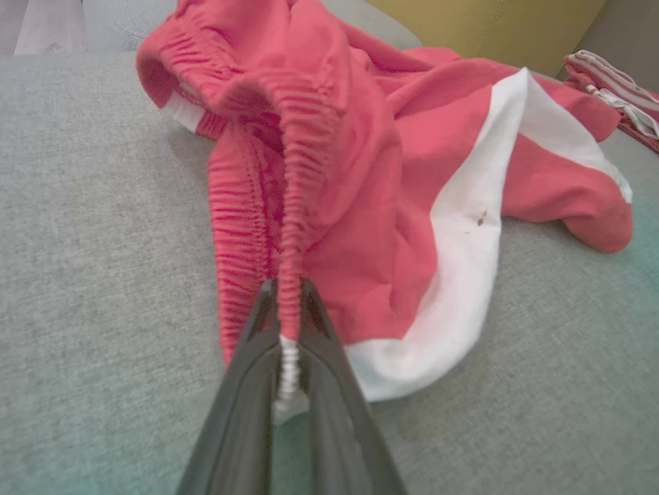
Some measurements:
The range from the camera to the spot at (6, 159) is 13 cm.
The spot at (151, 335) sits 9 cm from the camera.
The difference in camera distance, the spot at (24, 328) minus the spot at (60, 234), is -2 cm.
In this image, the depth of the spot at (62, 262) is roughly 10 cm.
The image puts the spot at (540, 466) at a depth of 11 cm.
